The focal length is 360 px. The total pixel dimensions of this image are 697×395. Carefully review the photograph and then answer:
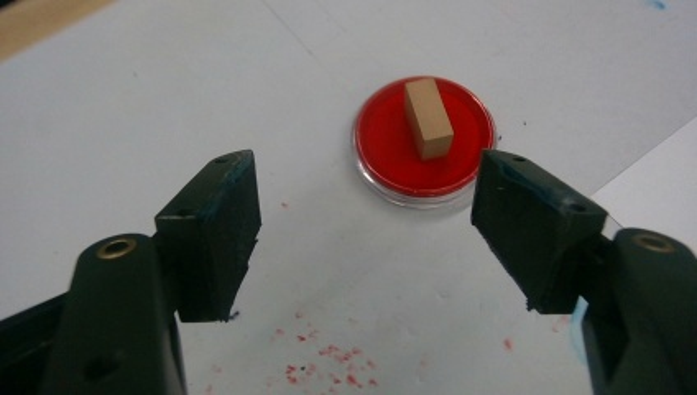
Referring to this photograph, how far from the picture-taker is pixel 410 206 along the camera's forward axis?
0.646 ft

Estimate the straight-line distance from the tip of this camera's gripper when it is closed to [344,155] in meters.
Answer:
0.108

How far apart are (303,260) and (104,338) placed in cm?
14.2

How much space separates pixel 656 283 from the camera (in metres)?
0.062

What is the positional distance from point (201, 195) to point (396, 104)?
15.0 cm

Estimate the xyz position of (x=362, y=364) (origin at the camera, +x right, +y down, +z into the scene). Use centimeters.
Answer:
(0.7, 8.0, 17.2)

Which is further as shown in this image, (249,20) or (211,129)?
(249,20)

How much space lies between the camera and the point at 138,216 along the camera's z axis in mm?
214

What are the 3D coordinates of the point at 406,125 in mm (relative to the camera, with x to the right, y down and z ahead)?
(33, -41, 202)

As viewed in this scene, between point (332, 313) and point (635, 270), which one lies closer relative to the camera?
point (635, 270)

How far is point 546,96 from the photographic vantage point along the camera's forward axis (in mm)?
214

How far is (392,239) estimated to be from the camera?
0.192m

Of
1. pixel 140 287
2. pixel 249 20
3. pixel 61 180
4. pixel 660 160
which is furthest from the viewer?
pixel 249 20

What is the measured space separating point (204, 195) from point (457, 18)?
0.227 meters

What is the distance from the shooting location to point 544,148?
202mm

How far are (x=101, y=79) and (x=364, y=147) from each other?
0.206 meters

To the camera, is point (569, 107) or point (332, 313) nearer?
point (332, 313)

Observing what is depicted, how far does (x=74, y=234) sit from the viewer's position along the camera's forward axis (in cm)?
21.3

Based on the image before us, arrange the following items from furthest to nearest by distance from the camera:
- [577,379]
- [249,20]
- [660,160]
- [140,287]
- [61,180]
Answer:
[249,20] > [61,180] > [660,160] > [577,379] > [140,287]

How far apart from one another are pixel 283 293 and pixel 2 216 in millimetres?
191

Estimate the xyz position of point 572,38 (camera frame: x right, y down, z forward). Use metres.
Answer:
(0.143, -0.102, 0.226)

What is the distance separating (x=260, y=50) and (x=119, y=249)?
0.213 m

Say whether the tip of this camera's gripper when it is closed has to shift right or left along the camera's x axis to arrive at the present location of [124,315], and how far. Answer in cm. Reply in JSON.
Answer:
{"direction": "left", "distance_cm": 4.0}

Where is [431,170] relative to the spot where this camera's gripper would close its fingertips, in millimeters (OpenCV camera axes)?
(39, -10, 82)

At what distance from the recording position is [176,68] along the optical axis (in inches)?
9.98

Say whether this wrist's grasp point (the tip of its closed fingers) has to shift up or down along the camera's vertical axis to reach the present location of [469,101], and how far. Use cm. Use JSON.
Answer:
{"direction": "up", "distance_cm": 5.0}

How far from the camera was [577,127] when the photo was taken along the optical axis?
8.04 inches
